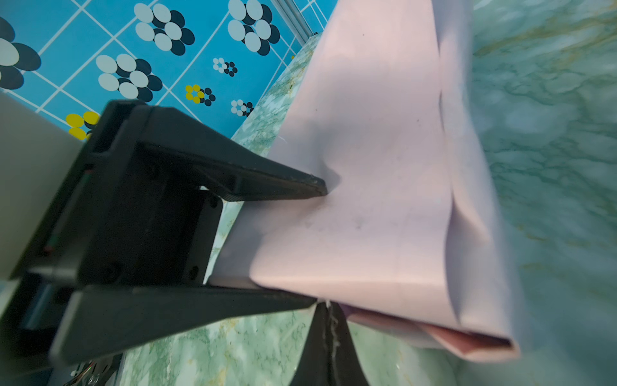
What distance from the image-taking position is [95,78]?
0.494 meters

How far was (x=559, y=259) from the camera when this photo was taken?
0.327 ft

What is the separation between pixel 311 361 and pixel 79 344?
0.226ft

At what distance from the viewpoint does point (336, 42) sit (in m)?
0.148

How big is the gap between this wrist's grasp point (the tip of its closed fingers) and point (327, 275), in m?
0.034

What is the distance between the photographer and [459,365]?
0.336ft

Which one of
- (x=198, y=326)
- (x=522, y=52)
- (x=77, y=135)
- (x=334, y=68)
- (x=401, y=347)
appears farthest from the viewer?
(x=77, y=135)

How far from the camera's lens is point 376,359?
0.124 metres

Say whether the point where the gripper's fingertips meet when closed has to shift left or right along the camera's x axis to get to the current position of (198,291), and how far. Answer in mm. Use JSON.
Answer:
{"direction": "left", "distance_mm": 44}

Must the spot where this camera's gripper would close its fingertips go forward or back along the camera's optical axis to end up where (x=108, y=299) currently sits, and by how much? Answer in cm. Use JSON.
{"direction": "back", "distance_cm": 2.7}

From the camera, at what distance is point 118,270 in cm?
8.2

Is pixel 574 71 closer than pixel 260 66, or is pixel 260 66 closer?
pixel 574 71

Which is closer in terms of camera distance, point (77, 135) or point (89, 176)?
point (89, 176)

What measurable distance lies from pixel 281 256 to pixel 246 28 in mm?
731

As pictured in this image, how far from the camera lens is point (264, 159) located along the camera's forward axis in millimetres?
99

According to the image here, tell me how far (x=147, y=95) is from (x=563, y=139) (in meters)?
0.759

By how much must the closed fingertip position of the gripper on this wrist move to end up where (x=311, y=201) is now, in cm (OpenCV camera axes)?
(-0.6, -4.4, 1.5)

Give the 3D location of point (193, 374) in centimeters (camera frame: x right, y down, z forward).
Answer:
(-13.0, 17.1, 21.0)

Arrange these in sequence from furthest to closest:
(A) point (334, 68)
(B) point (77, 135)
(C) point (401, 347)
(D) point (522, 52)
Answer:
(B) point (77, 135)
(D) point (522, 52)
(A) point (334, 68)
(C) point (401, 347)

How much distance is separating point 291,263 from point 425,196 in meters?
0.054

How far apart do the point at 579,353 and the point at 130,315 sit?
16.4 cm

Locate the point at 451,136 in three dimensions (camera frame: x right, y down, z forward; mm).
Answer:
(43, -17, 75)

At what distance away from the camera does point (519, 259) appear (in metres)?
0.109

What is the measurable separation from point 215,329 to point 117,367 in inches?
9.33

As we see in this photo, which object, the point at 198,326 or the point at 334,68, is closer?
the point at 198,326

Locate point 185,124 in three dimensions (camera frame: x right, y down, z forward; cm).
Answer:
(-6.2, -2.6, 9.4)

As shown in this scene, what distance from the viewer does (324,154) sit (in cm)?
12.4
